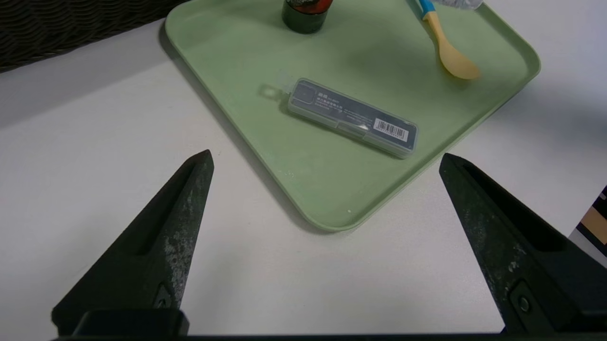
camera range to the spot at 64,221 (metres):
0.22
estimated depth of the spot at 287,276 (metres):
0.23
dist the spot at 20,309 to the spot at 283,36 (metres):
0.31
the spot at 20,309 camera distance (metres):
0.19
camera depth of the spot at 576,260 (metres):
0.07
the spot at 287,276 to the spot at 582,166 dist (metres):
0.35
estimated depth of the spot at 454,238 (metres):
0.27
